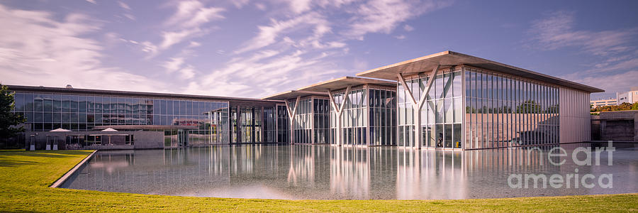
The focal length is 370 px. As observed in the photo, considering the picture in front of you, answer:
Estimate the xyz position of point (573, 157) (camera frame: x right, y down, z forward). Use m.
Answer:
(14.84, 2.95, 21.61)

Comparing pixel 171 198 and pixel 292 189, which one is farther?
pixel 292 189

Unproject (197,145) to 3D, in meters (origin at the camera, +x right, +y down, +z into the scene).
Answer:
(-16.84, 5.45, 51.38)

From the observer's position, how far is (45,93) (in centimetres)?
4309

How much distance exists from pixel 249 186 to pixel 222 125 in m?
45.7

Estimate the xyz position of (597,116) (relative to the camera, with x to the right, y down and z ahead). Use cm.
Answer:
(4011, 148, 5334)

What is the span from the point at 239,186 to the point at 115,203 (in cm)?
407

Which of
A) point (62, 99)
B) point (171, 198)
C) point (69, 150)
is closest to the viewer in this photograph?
point (171, 198)

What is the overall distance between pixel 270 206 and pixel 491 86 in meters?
30.0

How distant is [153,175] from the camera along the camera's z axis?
47.8ft

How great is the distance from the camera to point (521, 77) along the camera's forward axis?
3578 centimetres

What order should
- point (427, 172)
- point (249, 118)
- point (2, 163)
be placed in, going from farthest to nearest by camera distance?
1. point (249, 118)
2. point (2, 163)
3. point (427, 172)

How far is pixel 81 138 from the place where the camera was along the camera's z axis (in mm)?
38531

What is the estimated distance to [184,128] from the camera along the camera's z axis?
46.0 m

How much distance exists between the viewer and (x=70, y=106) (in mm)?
44531

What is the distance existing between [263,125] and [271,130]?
2087 millimetres

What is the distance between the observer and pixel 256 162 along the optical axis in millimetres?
20078

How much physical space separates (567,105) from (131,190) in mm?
49280

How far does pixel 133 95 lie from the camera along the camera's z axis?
47.4m

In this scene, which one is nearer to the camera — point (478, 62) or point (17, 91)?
point (478, 62)

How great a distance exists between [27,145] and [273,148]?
22979mm

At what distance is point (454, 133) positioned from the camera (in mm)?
30969

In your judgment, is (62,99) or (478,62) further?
(62,99)
